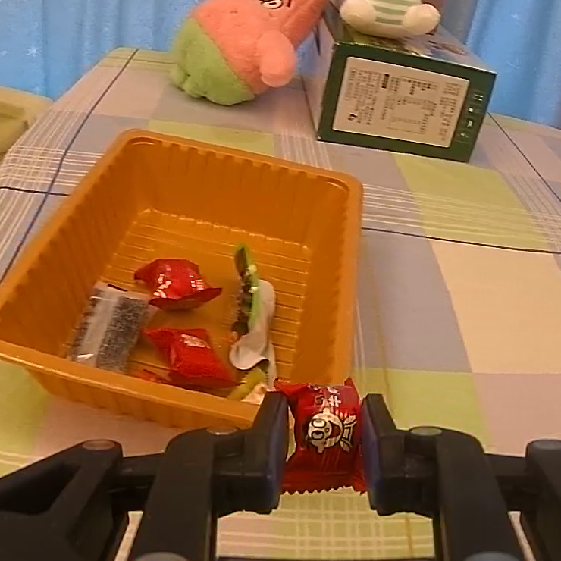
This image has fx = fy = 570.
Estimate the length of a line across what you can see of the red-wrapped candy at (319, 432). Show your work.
Real span ≈ 2.9 cm
Edge pixels: (317, 384), (323, 491)
Apparent span = √((323 - 317)² + (491 - 384)²) = 107 px
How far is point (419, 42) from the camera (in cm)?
67.0
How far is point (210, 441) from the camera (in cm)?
9.8
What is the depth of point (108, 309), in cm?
35.8
